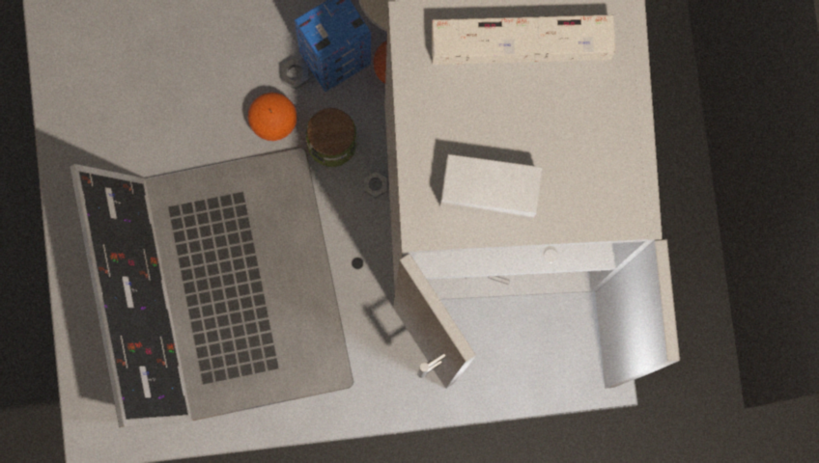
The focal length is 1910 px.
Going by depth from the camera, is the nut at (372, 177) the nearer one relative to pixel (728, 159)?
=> yes
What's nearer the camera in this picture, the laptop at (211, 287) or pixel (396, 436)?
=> the laptop at (211, 287)
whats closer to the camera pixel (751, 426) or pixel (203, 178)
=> pixel (203, 178)
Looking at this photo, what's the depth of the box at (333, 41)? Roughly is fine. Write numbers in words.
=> nine feet
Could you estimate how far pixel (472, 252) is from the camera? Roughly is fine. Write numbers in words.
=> eight feet
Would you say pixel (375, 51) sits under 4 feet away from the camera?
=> no
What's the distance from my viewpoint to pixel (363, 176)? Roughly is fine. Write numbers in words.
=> nine feet
